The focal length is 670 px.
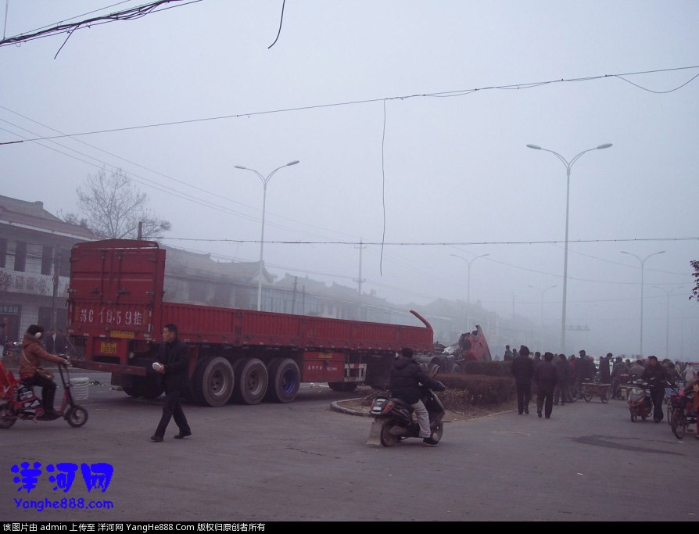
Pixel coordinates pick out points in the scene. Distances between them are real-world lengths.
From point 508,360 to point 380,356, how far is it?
24.0 feet

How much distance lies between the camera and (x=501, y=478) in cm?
832

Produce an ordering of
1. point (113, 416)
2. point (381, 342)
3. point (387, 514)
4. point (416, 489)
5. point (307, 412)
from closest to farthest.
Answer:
point (387, 514) < point (416, 489) < point (113, 416) < point (307, 412) < point (381, 342)

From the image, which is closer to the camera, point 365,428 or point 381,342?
point 365,428

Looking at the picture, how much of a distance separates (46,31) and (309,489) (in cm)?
955

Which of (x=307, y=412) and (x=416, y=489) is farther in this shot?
(x=307, y=412)

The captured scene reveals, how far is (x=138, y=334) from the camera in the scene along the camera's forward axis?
541 inches

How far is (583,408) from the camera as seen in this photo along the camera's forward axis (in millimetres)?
20875

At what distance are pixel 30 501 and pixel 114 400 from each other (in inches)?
384

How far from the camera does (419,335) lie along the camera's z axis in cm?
2319

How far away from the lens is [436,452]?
33.7 ft

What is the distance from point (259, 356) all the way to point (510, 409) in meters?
7.33

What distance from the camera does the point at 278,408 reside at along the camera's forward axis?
1585cm

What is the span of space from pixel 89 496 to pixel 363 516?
2.64 m

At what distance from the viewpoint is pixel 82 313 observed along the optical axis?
14828mm

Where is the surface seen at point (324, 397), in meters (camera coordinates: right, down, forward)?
(-0.74, 3.90, 19.88)

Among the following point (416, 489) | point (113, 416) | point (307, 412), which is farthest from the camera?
point (307, 412)

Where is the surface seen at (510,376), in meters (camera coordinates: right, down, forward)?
(5.12, 3.49, 21.22)

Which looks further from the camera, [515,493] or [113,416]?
[113,416]

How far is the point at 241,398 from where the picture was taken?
1581 centimetres

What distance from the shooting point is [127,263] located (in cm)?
1438

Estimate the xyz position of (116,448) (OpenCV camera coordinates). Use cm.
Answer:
(-319, 249, 913)

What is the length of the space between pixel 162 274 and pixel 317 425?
4.51 m
